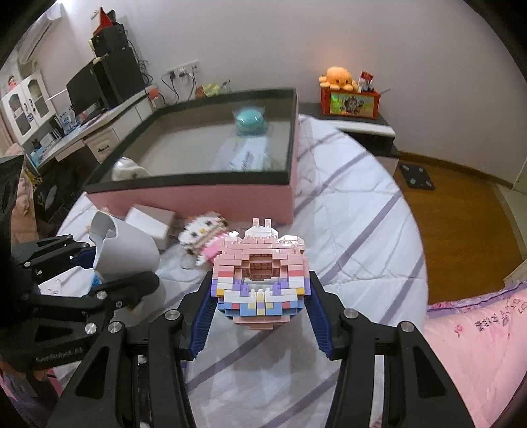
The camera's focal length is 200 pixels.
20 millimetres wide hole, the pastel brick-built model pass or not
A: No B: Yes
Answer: A
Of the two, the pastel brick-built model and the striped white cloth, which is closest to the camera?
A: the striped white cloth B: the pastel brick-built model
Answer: B
